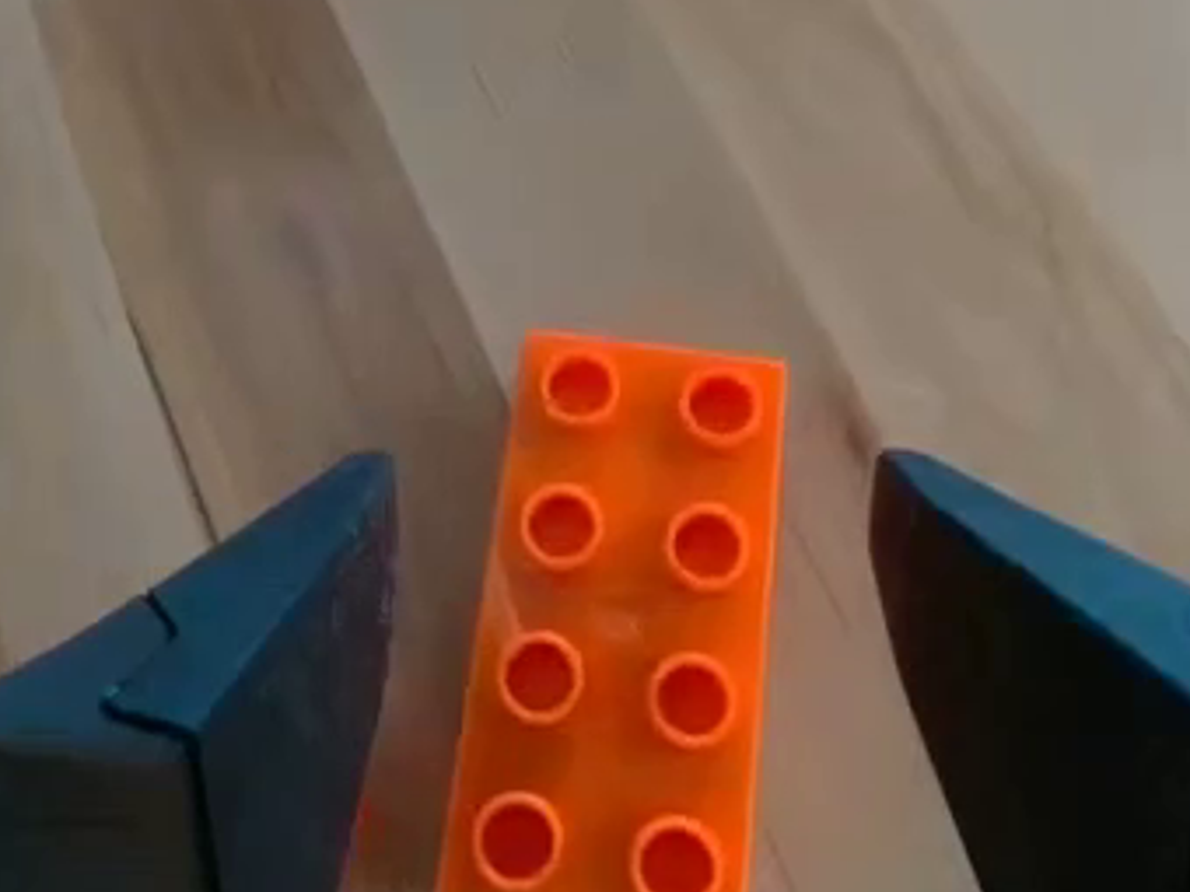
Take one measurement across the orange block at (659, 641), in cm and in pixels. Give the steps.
Actual size: about 3.2 cm
Opposite edges: (477, 622), (769, 653)
Size in the image = sqrt((769 - 477)^2 + (653 - 622)^2) = 294 px
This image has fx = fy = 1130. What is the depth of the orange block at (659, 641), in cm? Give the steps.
Distance from the camera = focal length * actual size / size in the image = 1130 * 3.2 / 294 = 12.3 cm
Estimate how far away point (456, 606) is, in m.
0.142
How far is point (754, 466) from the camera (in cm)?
12.8
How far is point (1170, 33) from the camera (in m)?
0.169
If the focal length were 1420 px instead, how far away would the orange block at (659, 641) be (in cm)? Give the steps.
Distance from the camera = focal length * actual size / size in the image = 1420 * 3.2 / 294 = 15.5 cm
